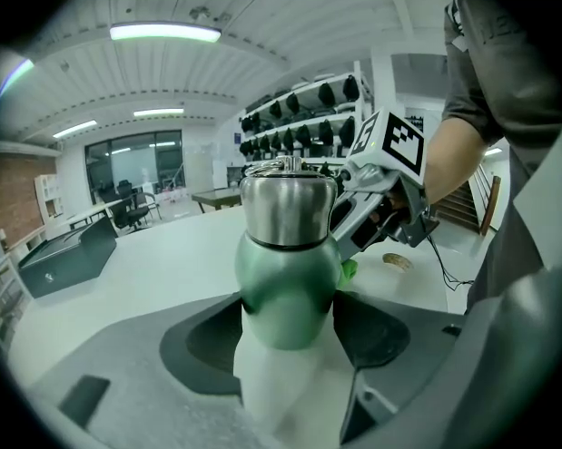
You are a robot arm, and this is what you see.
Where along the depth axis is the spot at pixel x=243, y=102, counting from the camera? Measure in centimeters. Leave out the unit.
287.6
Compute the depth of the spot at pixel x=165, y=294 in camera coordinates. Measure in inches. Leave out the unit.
5.5
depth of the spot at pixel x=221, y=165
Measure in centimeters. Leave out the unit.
493.7
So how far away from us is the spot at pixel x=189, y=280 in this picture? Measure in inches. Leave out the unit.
6.6
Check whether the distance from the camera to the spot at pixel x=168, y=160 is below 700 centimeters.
yes
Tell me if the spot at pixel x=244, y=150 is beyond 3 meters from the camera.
no
